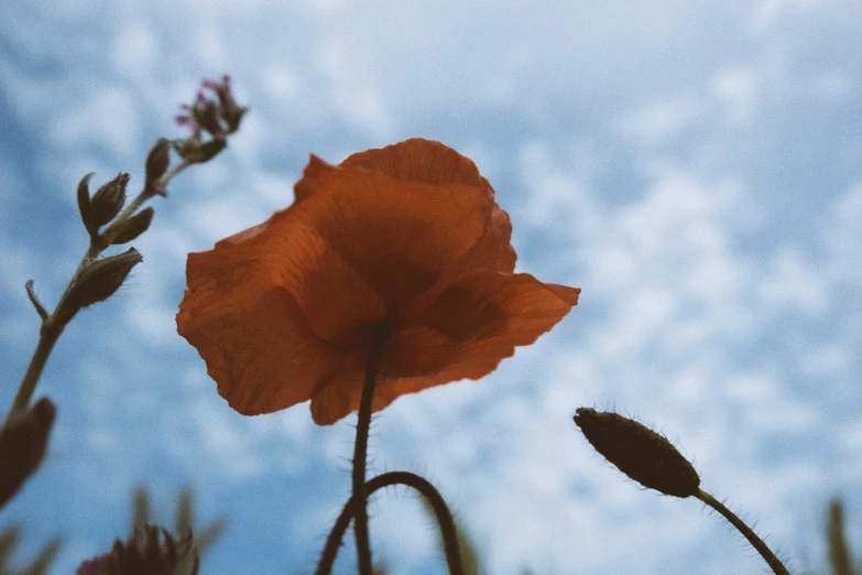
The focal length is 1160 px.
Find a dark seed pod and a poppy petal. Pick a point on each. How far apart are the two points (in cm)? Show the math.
Dark seed pod: pixel (639, 452), depth ≈ 16.9 cm
Poppy petal: pixel (455, 338), depth ≈ 20.5 cm
Difference across the image ≈ 3.0 cm
Depth difference = 20.5 − 16.9 = 3.6 cm
Straight-line distance = √(difference across the image² + depth difference²) = √(3.0² + 3.6²) = 4.7 cm
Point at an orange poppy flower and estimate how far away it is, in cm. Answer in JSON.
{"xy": [364, 284], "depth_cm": 19.7}
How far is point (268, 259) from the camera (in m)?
0.191
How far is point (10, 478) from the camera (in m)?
0.136
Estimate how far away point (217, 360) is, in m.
0.202
